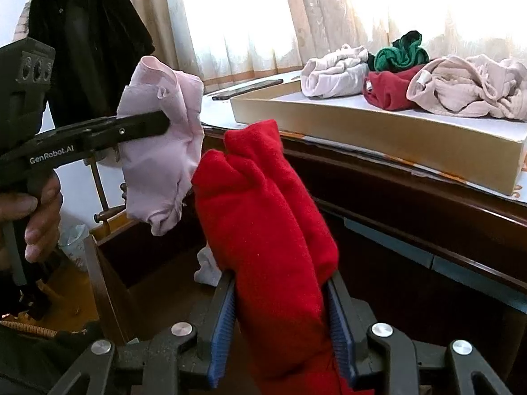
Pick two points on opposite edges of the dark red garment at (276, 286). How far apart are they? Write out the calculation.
True span ~ 4.2 cm
Edges: (237, 300), (336, 266)
Apparent span = sqrt((336 - 237)**2 + (300 - 266)**2) = 105 px
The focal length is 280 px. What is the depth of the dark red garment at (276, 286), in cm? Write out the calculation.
Depth = focal length * true span / apparent span = 280 * 4.2 / 105 = 11.2 cm
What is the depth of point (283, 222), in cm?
10.5
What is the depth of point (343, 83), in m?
0.331
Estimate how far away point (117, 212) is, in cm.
139.0
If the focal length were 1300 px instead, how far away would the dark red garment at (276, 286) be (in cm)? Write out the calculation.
Depth = focal length * true span / apparent span = 1300 * 4.2 / 105 = 52.0 cm
